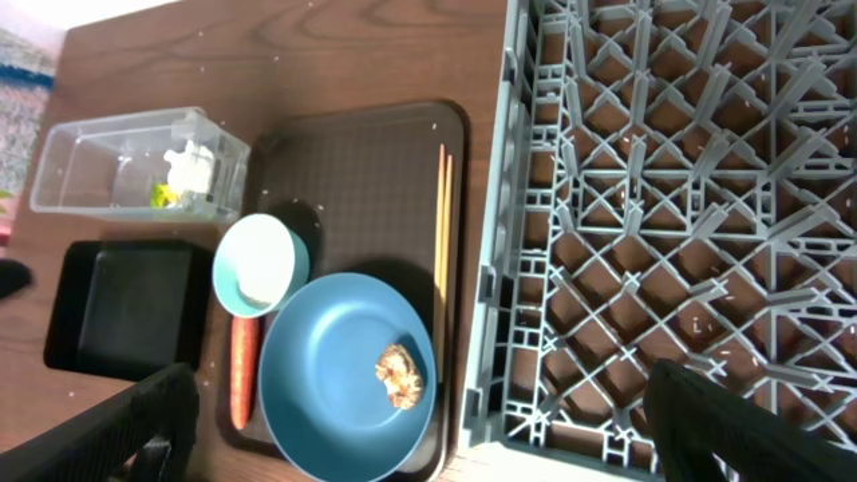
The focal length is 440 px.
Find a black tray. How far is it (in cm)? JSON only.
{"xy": [126, 328], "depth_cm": 62.3}
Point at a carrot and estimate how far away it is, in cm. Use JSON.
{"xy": [245, 326], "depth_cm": 51.0}
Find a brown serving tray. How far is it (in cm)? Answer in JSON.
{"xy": [343, 166], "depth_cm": 53.3}
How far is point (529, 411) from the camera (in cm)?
39.2
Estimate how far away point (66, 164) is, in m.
0.646
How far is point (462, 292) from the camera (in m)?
0.446
